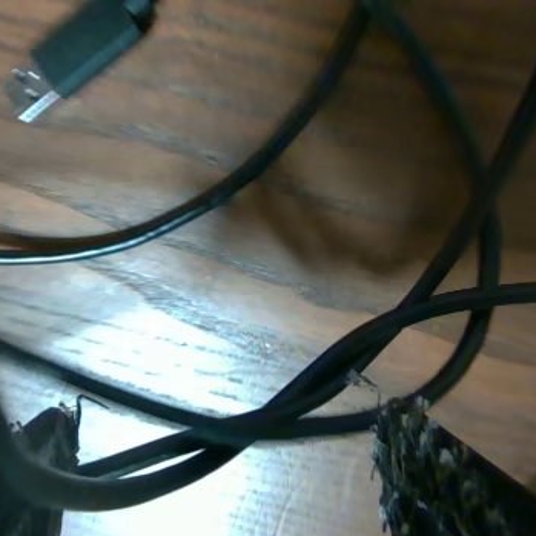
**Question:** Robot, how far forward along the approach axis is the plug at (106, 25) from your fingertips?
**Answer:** 6.4 cm forward.

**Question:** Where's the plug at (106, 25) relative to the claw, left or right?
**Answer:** Left, I think.

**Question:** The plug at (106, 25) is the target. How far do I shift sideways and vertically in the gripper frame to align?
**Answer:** Move the gripper 2.6 cm left and 7.6 cm up.

